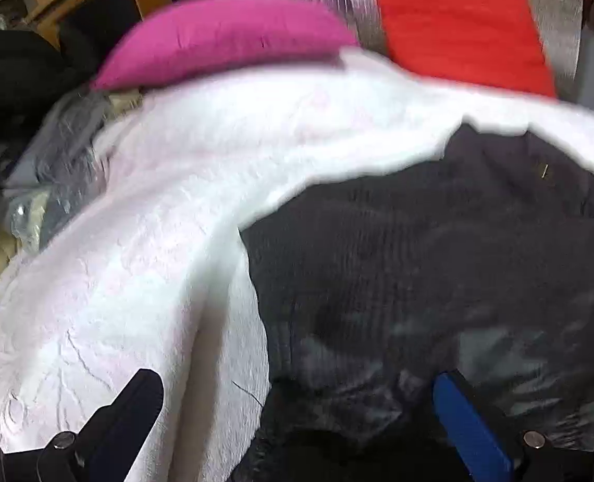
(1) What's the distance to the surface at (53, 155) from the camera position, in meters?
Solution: 0.354
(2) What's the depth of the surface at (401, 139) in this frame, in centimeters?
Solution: 35.2
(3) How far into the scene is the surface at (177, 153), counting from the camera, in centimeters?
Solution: 43.6
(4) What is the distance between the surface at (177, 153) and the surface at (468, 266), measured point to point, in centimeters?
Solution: 40.9
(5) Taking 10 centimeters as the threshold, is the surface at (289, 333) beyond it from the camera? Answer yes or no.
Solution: yes
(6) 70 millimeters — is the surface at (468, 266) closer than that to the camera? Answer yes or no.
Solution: no
